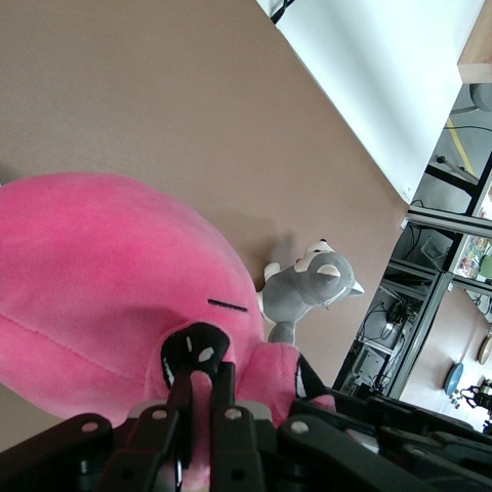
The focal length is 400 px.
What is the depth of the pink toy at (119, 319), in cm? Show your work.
Actual size ~ 11.6 cm
Edge pixels: (21, 395), (224, 239)
Apparent size = sqrt((224 - 21)**2 + (395 - 239)**2) = 256 px
Depth = focal length * actual size / apparent size = 400 * 11.6 / 256 = 18.1 cm
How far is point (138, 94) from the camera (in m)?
0.540
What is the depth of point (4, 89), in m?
0.434
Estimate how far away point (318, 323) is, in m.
1.017
